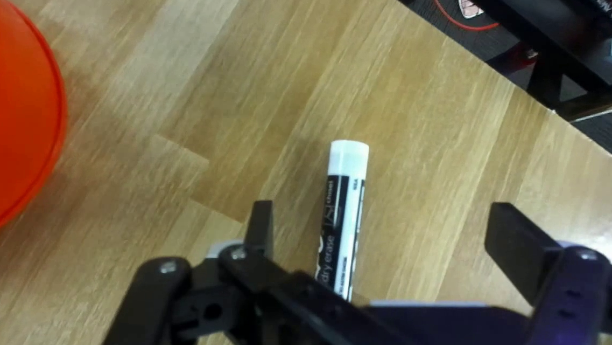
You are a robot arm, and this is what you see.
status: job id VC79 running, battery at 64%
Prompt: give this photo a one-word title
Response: workbench

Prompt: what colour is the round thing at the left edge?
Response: it's a bright orange-red.

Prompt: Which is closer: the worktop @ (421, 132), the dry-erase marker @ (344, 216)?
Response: The dry-erase marker, by the look of it.

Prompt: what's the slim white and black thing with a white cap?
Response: it's a dry erase marker.

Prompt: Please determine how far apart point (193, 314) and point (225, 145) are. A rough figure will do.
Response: Straight line: 4in.

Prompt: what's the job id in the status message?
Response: the job id is VC79.

